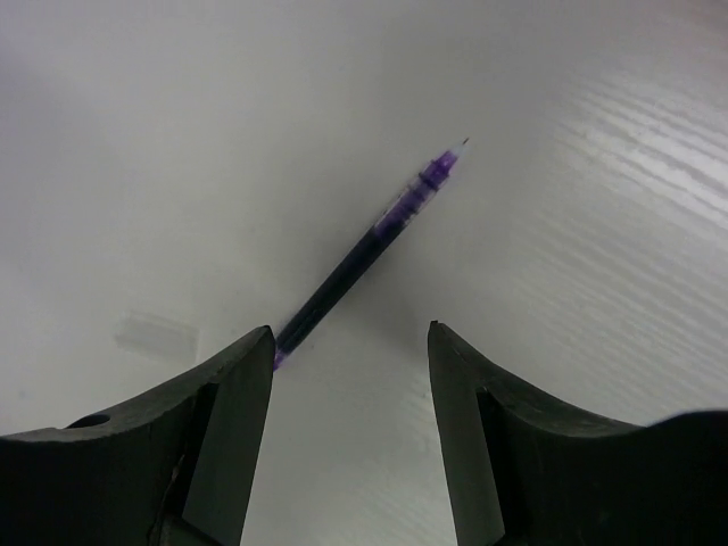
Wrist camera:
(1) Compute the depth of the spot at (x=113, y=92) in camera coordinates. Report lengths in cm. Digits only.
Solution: 20.4
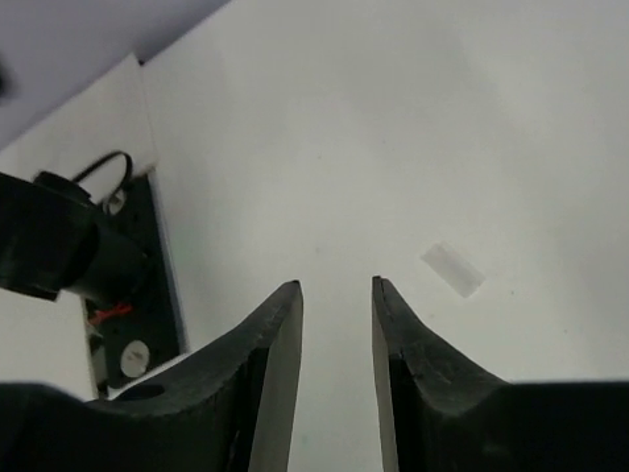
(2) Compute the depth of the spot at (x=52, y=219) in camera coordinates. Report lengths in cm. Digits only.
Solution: 38.7
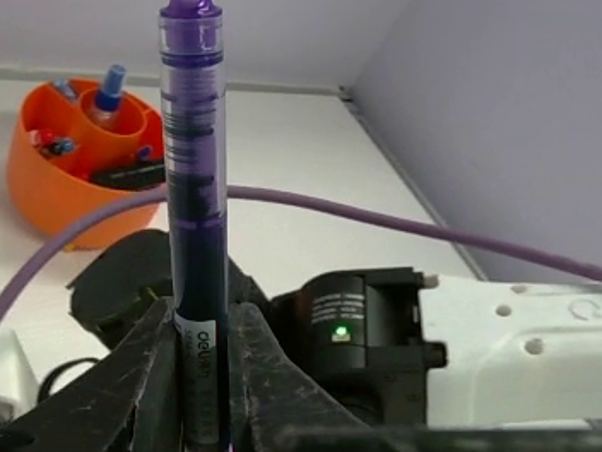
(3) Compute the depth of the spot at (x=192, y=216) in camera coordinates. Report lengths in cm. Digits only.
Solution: 11.0
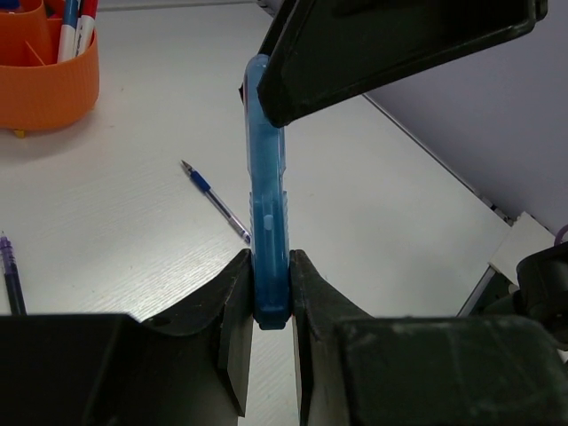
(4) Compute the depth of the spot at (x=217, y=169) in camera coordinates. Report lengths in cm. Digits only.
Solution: 44.4
